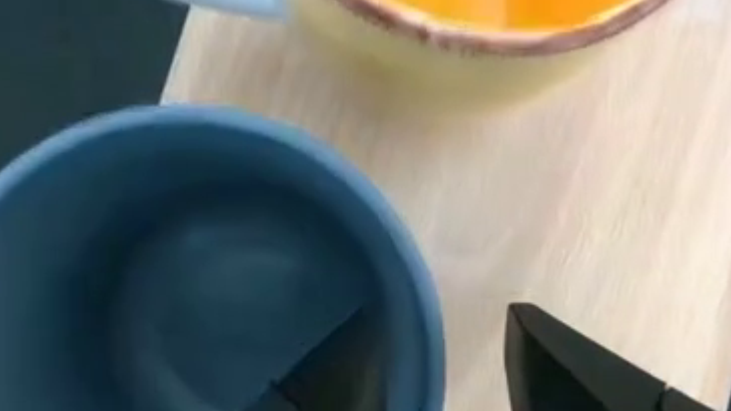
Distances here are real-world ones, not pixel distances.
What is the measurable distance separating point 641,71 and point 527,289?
0.08 meters

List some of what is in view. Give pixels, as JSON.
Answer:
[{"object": "blue-grey mug", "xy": [139, 317]}]

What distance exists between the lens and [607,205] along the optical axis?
0.20 m

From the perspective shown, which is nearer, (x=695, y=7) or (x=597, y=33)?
(x=597, y=33)

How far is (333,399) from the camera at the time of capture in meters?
0.07

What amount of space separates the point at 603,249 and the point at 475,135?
5.3 centimetres

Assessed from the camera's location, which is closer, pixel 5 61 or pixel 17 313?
pixel 17 313

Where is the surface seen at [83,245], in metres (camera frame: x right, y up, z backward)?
(-0.061, -0.009, -0.142)

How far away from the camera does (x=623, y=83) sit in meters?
0.20

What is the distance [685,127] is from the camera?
202 mm

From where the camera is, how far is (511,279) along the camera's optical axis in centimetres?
19.7

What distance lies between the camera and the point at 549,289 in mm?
198

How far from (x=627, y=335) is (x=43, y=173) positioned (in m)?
0.17

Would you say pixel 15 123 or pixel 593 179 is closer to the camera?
pixel 593 179

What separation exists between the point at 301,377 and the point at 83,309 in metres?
0.10

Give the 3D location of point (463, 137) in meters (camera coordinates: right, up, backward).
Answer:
(0.030, 0.021, -0.201)

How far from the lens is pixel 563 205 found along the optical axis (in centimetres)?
20.0

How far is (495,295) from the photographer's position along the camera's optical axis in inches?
7.74
